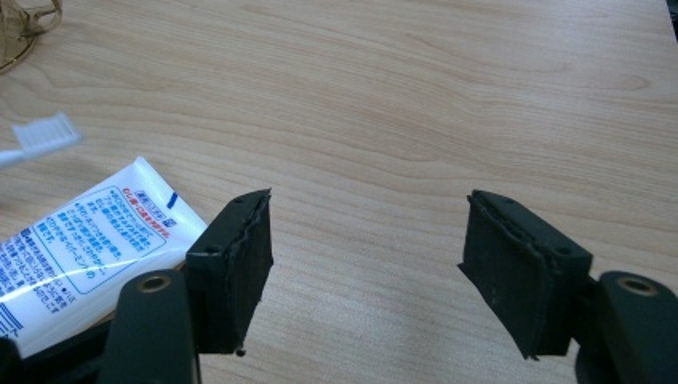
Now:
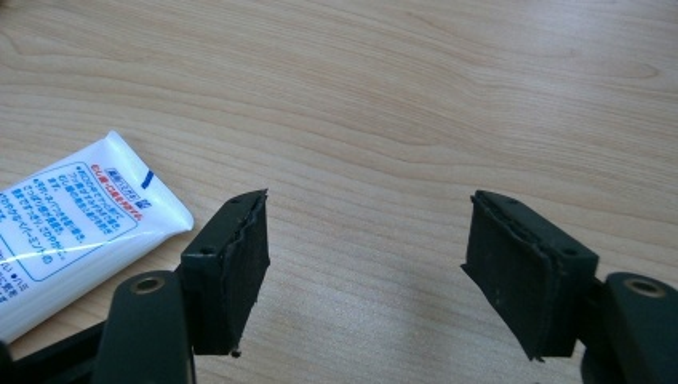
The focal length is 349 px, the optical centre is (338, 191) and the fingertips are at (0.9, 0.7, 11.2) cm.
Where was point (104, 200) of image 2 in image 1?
[135, 220]
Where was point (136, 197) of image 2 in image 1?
[163, 216]
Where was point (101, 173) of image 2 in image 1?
[131, 196]
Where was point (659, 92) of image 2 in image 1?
[650, 102]
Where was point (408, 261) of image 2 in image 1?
[410, 270]
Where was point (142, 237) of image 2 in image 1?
[170, 253]
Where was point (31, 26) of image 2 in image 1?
[63, 61]
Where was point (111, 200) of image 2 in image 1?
[141, 220]
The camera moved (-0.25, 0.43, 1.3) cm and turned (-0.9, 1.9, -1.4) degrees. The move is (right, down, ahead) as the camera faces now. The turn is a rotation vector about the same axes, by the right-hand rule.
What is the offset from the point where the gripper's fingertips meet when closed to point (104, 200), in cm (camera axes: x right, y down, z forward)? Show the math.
In image 1: (135, 220)
Lens distortion: small
Corrected for the turn = (135, 220) rotated by (0.9, -1.9, 1.4) degrees = (119, 210)
Parallax in x = 119 − 104 = 15 px
Pixels from centre = 119 − 338 = -219 px
Depth = (focal length × move right − pixels from centre × move ahead) / parallax = (349 × (-0.25) − (-219) × 1.3) / 15 = (-87.25 − (-284.7)) / 15 = 197.45 / 15 = 13.2 cm
Right of the camera = (x − centre x) × depth / focal length = (104 − 338) × 13.2 / 349 = -8.9 cm
Down from the camera = (y − centre y) × depth / focal length = (200 − 191) × 13.2 / 349 = 0.3 cm
Offset = (right, down, depth) − fingertips = (-8.9, 0.3, 13.2) − (0.9, 0.7, 11.2) = (-9.8, -0.4, 2.0) cm
Between the fingers? no
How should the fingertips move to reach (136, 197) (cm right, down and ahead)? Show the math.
In image 1: (163, 216)
Lens distortion: small
Corrected for the turn = (163, 216) rotated by (0.9, -1.9, 1.4) degrees = (148, 206)
Parallax in x = 148 − 136 = 12 px
Pixels from centre = 148 − 338 = -190 px
Depth = (focal length × move right − pixels from centre × move ahead) / parallax = (349 × (-0.25) − (-190) × 1.3) / 12 = (-87.25 − (-247)) / 12 = 159.75 / 12 = 13.3 cm
Right of the camera = (x − centre x) × depth / focal length = (136 − 338) × 13.3 / 349 = -7.7 cm
Down from the camera = (y − centre y) × depth / focal length = (197 − 191) × 13.3 / 349 = 0.2 cm
Offset = (right, down, depth) − fingertips = (-7.7, 0.2, 13.3) − (0.9, 0.7, 11.2) = (-8.6, -0.5, 2.1) cm
Between the fingers? no
